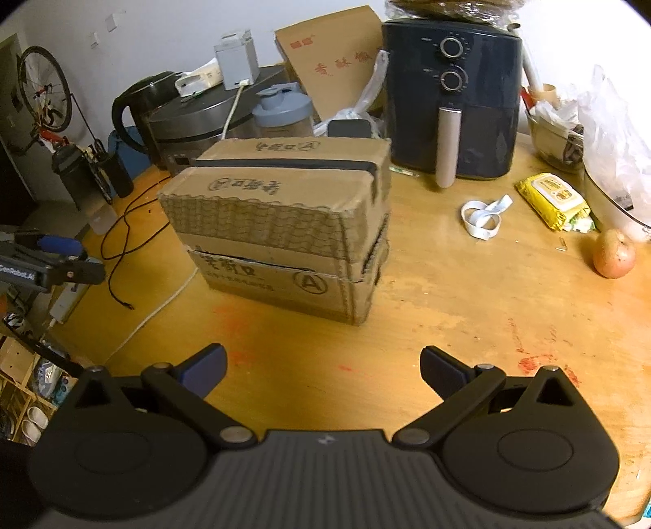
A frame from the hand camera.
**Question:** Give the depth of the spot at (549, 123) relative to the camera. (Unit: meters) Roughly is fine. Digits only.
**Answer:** 0.39

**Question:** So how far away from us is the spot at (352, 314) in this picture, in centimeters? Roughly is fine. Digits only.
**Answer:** 31

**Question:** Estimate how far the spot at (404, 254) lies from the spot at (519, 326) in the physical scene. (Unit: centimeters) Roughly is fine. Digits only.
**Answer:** 17

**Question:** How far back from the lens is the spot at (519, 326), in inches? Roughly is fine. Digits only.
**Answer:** 11

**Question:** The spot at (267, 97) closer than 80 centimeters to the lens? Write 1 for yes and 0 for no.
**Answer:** 1

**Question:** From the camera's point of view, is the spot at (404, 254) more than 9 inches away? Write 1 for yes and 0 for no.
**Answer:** 1

